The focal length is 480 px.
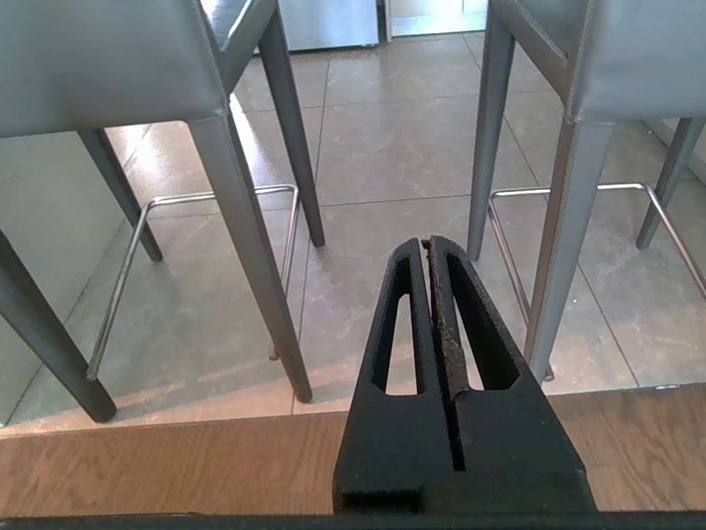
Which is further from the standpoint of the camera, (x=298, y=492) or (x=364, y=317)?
(x=364, y=317)

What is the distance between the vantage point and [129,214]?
101.7 centimetres

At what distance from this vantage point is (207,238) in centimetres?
116.3

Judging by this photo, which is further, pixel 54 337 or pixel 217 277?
pixel 217 277

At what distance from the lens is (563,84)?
40.9cm

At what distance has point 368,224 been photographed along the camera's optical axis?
1.143 m

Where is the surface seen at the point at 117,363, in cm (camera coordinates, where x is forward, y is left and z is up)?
(91.6, 43.7, -18.3)

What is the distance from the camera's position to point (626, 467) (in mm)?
662

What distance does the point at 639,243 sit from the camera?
3.212ft

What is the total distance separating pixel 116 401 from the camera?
85.6 centimetres

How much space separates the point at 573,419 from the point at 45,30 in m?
0.812

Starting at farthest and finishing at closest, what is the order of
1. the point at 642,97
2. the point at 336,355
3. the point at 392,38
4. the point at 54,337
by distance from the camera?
the point at 392,38 > the point at 336,355 > the point at 54,337 > the point at 642,97

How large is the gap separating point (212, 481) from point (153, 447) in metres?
0.125

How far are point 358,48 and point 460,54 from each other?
16.93 inches

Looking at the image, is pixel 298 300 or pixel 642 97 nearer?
pixel 642 97

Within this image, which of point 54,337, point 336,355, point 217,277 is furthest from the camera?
point 217,277

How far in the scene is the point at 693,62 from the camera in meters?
0.354

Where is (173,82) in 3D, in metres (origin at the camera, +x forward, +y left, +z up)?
(0.443, 0.162, 0.166)

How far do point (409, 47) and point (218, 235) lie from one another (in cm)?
126.3

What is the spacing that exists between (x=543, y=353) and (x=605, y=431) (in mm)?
222

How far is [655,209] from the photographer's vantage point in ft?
2.836

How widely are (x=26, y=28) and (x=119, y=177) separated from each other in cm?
58.1

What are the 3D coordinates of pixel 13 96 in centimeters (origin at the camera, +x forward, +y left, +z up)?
(44.9, 30.4, 15.2)
